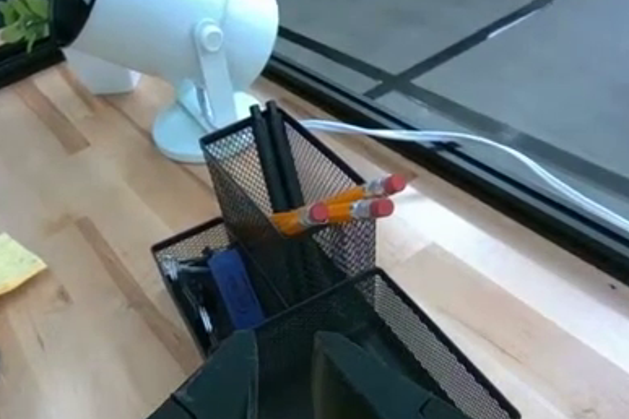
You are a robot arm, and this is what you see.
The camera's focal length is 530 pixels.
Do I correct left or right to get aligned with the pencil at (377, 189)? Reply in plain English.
Going by the photo, right.
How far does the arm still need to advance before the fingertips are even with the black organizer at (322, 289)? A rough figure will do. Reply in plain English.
Approximately 16 centimetres.
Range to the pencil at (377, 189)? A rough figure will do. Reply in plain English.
20 centimetres or so.
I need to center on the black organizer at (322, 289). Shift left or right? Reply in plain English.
Going by the photo, right.
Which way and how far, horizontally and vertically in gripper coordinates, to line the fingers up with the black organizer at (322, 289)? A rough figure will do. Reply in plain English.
Shift 3 centimetres right and 5 centimetres down.
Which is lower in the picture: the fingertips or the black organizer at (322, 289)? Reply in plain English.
The fingertips are lower in the picture.
